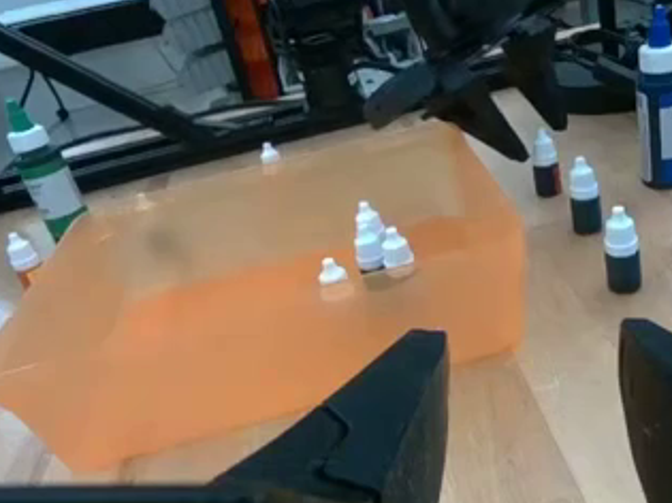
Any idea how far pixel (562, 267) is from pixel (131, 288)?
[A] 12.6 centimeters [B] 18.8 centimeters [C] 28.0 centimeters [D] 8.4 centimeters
[C] 28.0 centimeters
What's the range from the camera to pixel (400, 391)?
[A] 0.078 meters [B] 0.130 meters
[A] 0.078 meters
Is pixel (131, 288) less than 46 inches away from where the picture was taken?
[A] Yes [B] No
[A] Yes
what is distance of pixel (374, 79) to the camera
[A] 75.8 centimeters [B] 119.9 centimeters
[A] 75.8 centimeters
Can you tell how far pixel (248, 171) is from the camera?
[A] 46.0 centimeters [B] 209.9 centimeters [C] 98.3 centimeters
[A] 46.0 centimeters
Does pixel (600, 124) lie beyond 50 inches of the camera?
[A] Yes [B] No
[B] No
